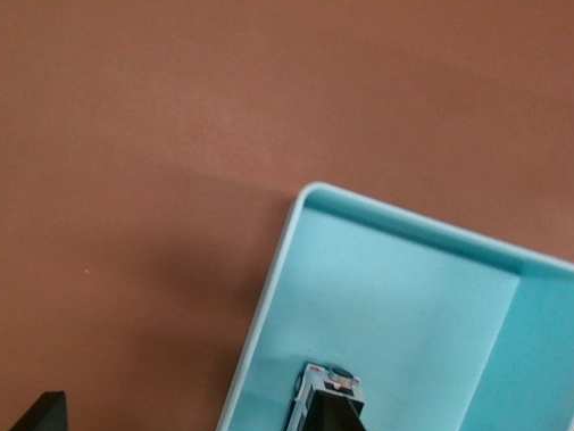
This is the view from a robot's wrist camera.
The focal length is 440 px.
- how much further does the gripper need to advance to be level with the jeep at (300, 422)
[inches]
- 7.9 inches
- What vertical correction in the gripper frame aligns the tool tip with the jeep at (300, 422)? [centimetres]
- Down: 11.6 centimetres
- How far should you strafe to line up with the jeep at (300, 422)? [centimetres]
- Right: 7.5 centimetres
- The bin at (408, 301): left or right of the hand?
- Right
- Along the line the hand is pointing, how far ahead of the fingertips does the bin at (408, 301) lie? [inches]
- 9.4 inches
